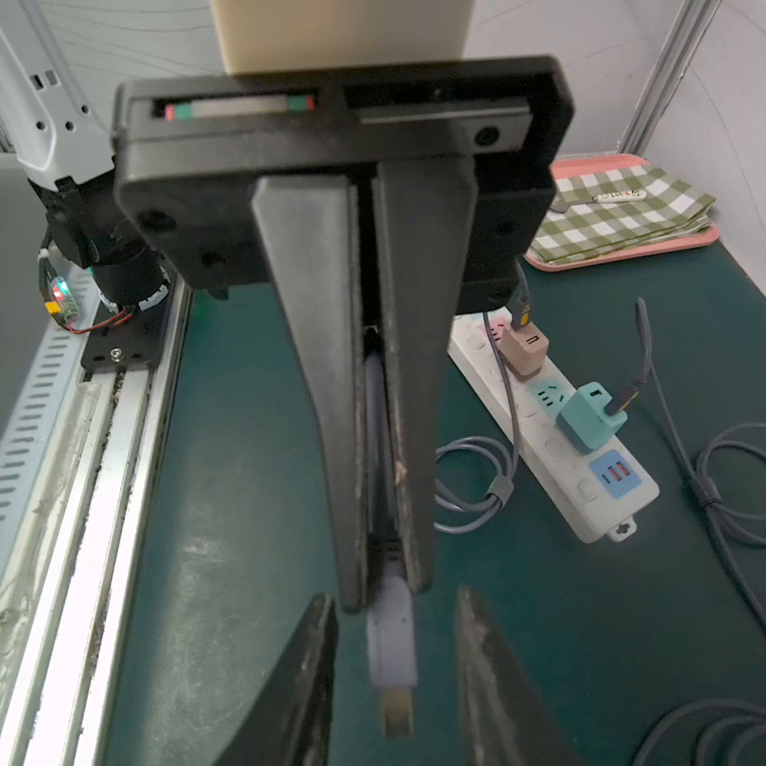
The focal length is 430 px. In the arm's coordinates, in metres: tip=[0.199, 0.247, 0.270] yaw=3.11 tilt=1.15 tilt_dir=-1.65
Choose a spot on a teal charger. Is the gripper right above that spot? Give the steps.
Teal charger: at (588, 415)
Where the gripper would land: (393, 619)
Error right in the picture ≈ 0.184 m
Error up in the picture ≈ 0.183 m
Picture right, in the arm's axes = (cos(yaw), sin(yaw)) = (cos(3.11), sin(3.11)) = (-1.000, 0.032)
Picture up, in the arm's axes = (-sin(yaw), cos(yaw)) = (-0.032, -1.000)
Move = error right × picture right + error up × picture up = 0.184 × (-1.000, 0.032) + 0.183 × (-0.032, -1.000) = (-0.190, -0.177) m
New position = tip + move = (0.199, 0.247) + (-0.190, -0.177) = (0.009, 0.070) m
Length of the move = √((-0.190)² + (-0.177)²) = 0.260 m
Lined up (within 0.02 m)? 0.260 ≥ 0.02, so no
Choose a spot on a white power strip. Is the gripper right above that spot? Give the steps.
White power strip: at (567, 468)
Where the gripper would land: (393, 619)
Error right in the picture ≈ 0.178 m
Error up in the picture ≈ 0.159 m
Picture right, in the arm's axes = (cos(yaw), sin(yaw)) = (cos(3.11), sin(3.11)) = (-1.000, 0.032)
Picture up, in the arm's axes = (-sin(yaw), cos(yaw)) = (-0.032, -1.000)
Move = error right × picture right + error up × picture up = 0.178 × (-1.000, 0.032) + 0.159 × (-0.032, -1.000) = (-0.183, -0.153) m
New position = tip + move = (0.199, 0.247) + (-0.183, -0.153) = (0.016, 0.094) m
Length of the move = √((-0.183)² + (-0.153)²) = 0.239 m
Lined up (within 0.02 m)? 0.239 ≥ 0.02, so no
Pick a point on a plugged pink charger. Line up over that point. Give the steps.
Plugged pink charger: at (524, 350)
Where the gripper would land: (393, 619)
Error right in the picture ≈ 0.138 m
Error up in the picture ≈ 0.242 m
Picture right, in the arm's axes = (cos(yaw), sin(yaw)) = (cos(3.11), sin(3.11)) = (-1.000, 0.032)
Picture up, in the arm's axes = (-sin(yaw), cos(yaw)) = (-0.032, -1.000)
Move = error right × picture right + error up × picture up = 0.138 × (-1.000, 0.032) + 0.242 × (-0.032, -1.000) = (-0.146, -0.238) m
New position = tip + move = (0.199, 0.247) + (-0.146, -0.238) = (0.053, 0.009) m
Length of the move = √((-0.146)² + (-0.238)²) = 0.279 m
Lined up before the move (within 0.02 m)? 0.279 ≥ 0.02, so no
